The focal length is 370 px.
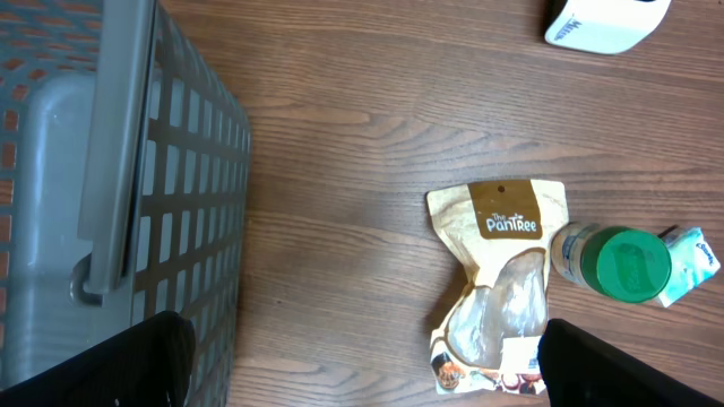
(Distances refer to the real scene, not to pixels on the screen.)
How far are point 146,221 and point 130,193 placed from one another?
2.6 cm

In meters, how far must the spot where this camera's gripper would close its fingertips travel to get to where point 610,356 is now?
0.055

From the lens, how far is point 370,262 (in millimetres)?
408

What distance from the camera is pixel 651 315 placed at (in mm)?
405

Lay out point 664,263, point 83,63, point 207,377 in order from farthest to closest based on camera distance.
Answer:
point 83,63 > point 664,263 > point 207,377

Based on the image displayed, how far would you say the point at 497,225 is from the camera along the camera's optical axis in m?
0.361

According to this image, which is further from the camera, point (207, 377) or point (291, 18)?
point (291, 18)

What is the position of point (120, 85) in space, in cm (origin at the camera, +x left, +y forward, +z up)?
(8.6, 12.8, 4.2)

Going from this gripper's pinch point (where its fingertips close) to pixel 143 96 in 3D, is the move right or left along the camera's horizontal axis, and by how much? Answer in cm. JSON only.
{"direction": "left", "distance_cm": 8.0}

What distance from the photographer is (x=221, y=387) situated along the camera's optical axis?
342 millimetres

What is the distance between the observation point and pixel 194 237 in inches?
9.07

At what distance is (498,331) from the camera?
36.6cm

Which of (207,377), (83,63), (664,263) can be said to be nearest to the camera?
(207,377)

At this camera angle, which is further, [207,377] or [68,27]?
[68,27]

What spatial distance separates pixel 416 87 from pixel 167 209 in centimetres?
30.1

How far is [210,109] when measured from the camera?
0.817 ft

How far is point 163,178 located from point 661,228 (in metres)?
0.485

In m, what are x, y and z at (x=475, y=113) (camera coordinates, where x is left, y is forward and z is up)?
(-0.123, 0.403, 0.100)

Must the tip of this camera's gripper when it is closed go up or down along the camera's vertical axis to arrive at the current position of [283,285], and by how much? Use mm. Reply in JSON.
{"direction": "down", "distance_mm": 57}

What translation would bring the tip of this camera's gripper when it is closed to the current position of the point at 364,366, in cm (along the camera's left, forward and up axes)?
(-0.2, 31.6, -14.9)

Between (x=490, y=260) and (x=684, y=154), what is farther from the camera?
(x=684, y=154)

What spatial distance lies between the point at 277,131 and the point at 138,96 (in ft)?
0.912

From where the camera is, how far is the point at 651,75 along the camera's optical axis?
40.0cm

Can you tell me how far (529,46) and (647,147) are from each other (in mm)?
171

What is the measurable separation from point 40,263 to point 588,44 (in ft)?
2.070

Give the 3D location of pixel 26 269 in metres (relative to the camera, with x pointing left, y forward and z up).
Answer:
(0.357, 0.385, -0.069)

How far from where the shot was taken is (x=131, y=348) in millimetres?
75
